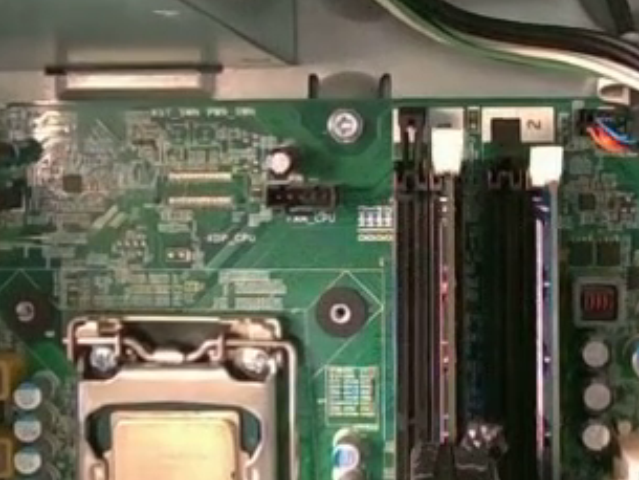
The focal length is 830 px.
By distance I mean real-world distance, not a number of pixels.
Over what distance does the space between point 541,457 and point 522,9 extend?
0.331 feet

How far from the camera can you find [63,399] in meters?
0.20

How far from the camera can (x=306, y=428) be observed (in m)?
0.20

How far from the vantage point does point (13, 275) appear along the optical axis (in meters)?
0.20

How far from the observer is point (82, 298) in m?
0.20

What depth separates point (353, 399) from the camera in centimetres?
19.5

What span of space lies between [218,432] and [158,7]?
10.8 centimetres

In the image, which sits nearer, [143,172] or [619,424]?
[619,424]

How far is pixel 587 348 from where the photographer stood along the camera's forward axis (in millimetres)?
177

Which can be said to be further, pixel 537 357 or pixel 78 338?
pixel 78 338

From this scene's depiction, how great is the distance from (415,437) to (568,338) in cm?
3.9

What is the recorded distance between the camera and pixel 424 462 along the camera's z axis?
0.14m

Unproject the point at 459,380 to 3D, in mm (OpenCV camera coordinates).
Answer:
(30, 30, 180)

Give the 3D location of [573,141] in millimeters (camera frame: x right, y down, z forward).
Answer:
(57, -22, 182)

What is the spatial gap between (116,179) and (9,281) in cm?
3.5

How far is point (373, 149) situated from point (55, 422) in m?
0.10

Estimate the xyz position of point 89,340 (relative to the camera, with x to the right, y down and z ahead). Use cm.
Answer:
(-5.3, 2.3, 20.1)

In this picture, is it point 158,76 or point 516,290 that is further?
point 158,76

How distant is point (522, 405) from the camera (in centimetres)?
17.7

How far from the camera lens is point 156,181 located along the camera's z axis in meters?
0.20
